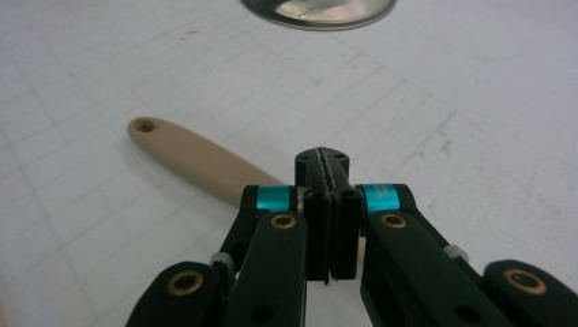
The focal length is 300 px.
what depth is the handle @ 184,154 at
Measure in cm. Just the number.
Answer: 15.4
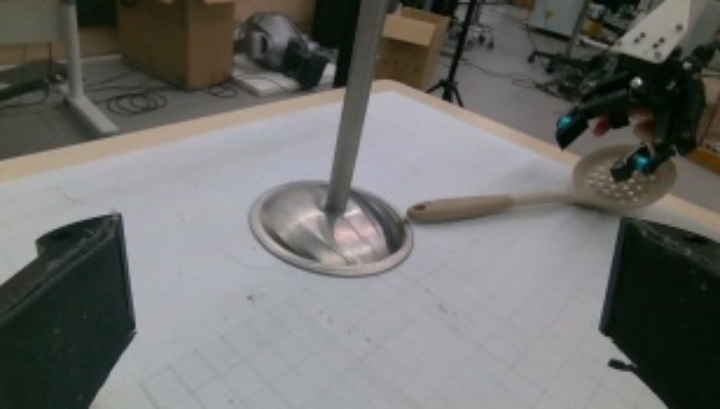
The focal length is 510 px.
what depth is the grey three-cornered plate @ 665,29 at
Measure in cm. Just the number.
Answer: 49.1
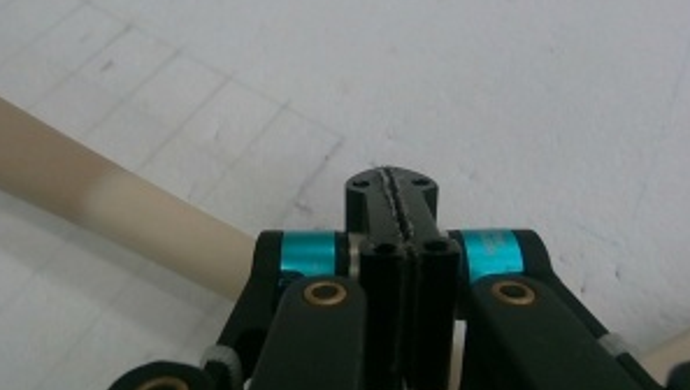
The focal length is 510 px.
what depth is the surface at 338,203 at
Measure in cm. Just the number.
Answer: 12.8
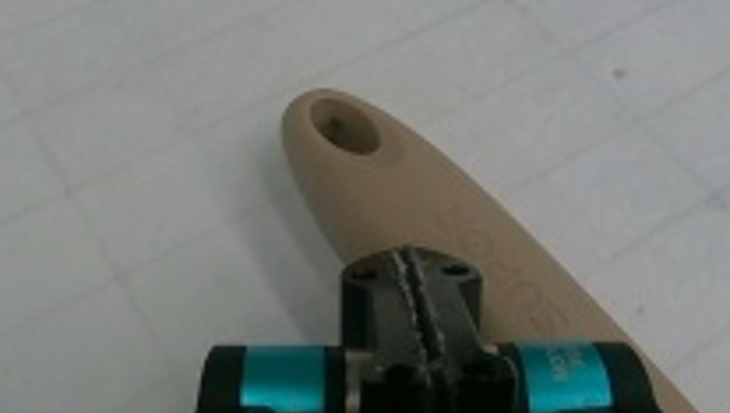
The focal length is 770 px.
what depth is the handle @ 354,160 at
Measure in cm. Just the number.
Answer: 11.0
